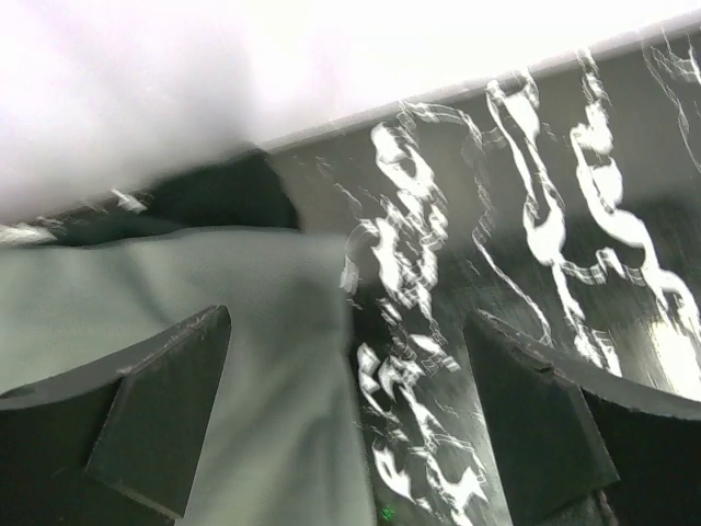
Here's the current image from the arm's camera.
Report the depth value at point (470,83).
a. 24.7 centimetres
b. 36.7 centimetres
a
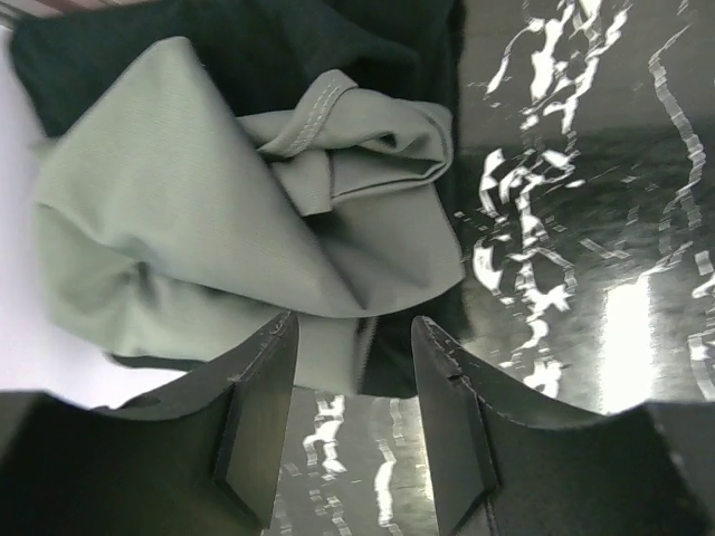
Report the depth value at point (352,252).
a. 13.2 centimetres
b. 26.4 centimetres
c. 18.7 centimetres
c
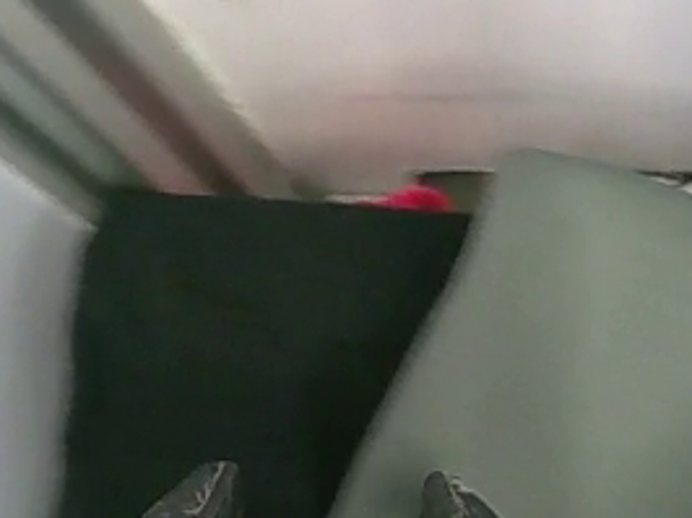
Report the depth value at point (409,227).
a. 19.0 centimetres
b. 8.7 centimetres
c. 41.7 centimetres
a
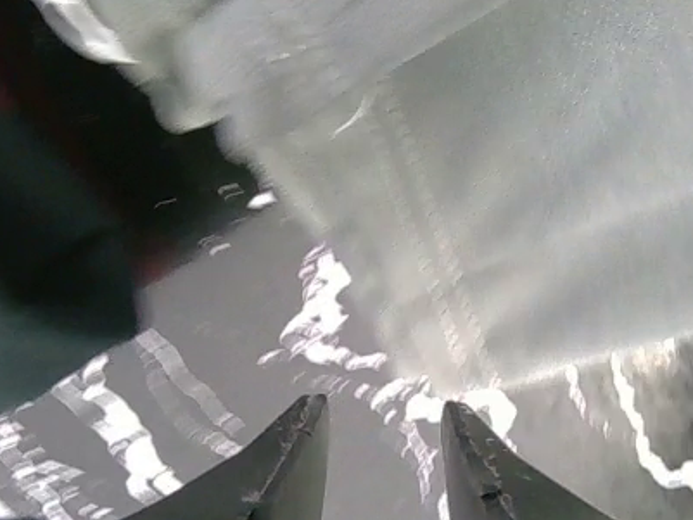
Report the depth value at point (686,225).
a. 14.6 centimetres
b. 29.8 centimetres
a
